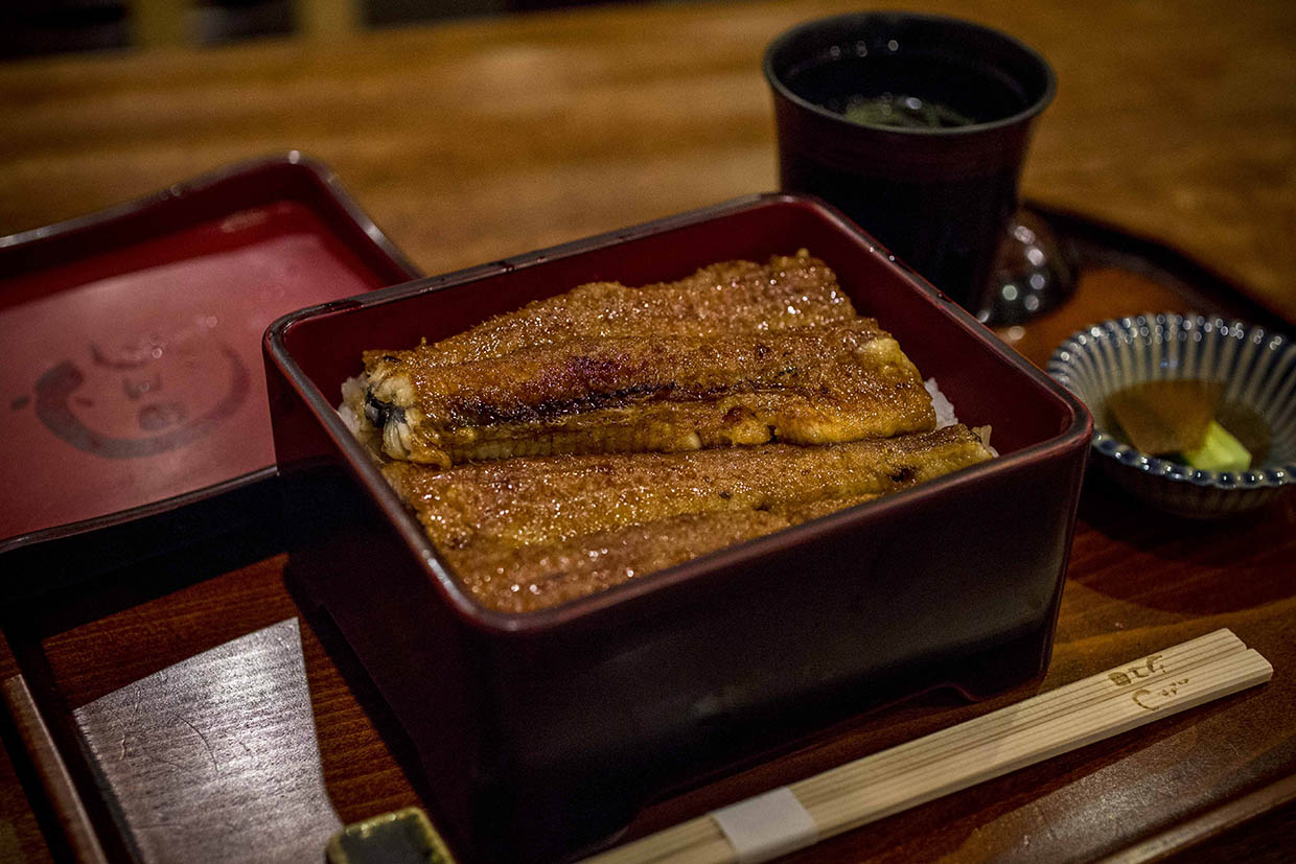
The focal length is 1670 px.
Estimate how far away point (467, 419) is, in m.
0.372
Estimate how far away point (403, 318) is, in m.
0.399
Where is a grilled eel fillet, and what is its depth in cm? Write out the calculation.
Pixel: (663, 487)
Edges: (414, 508), (989, 457)
Span in pixels = √((989 − 414)² + (508 − 457)²) = 577 px
Real span ≈ 12.5 cm
Depth = focal length × real span / span in pixels = 1670 × 12.5 / 577 = 36.2 cm
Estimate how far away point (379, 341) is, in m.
0.399
